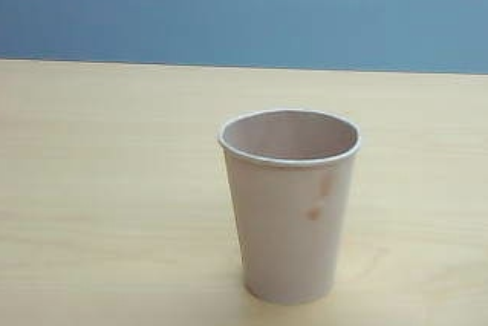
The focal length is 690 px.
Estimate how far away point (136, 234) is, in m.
0.453
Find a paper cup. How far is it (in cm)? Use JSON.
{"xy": [292, 169], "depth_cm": 34.2}
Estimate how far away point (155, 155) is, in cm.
56.1
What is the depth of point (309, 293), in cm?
39.0
